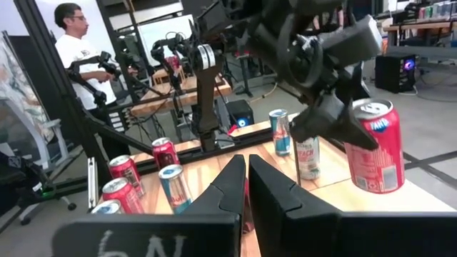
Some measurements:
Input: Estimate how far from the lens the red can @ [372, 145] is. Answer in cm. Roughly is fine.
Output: 27cm
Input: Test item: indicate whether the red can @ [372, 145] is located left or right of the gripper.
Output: Right
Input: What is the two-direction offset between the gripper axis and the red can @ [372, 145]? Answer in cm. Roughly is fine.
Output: Right by 16cm; down by 6cm
